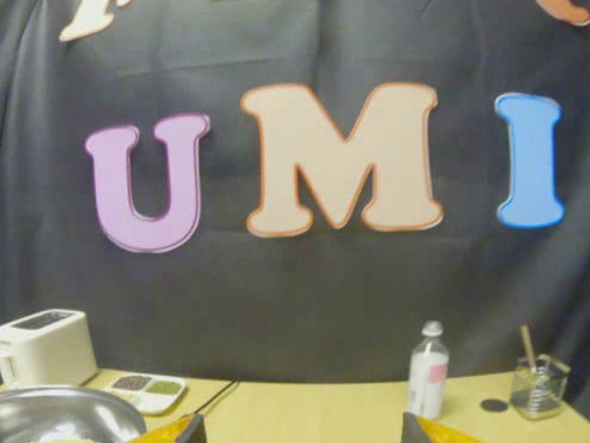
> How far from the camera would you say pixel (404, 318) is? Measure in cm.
71 cm
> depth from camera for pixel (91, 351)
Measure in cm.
73 cm
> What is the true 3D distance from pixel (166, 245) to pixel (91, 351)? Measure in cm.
33 cm
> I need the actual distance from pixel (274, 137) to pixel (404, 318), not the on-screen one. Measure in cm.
47 cm
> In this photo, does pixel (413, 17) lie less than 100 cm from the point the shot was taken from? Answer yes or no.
Yes
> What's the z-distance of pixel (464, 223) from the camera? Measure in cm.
69 cm
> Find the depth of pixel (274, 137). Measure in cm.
72 cm
